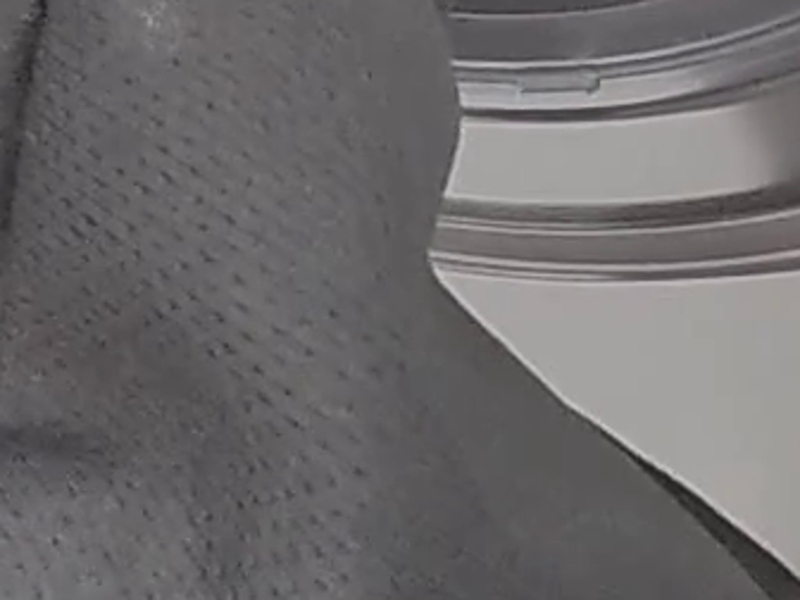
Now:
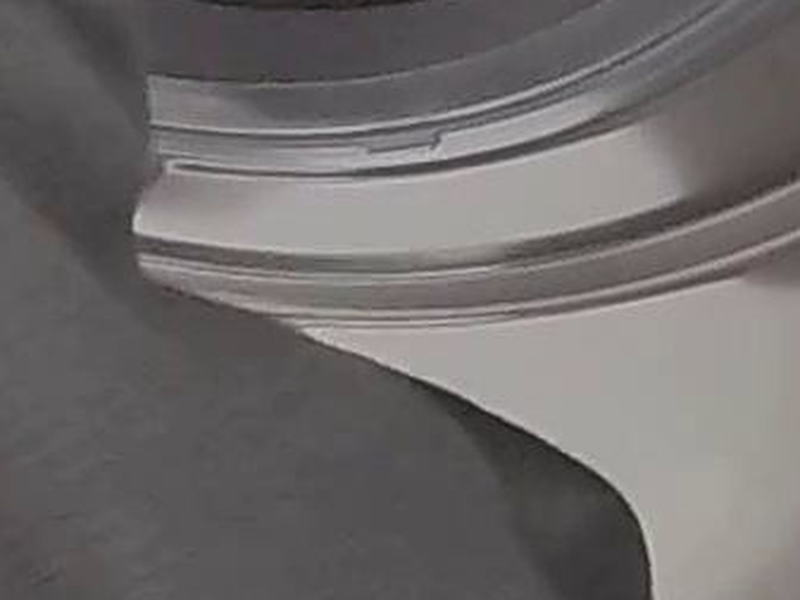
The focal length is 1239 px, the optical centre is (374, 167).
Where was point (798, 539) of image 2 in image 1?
out of view
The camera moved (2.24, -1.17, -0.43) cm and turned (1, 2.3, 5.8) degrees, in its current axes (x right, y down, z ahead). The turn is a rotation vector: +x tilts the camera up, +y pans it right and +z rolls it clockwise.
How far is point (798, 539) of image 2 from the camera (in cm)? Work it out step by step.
Match in image 1: out of view, so can't triangulate
Estimated depth ≈ 45.3 cm
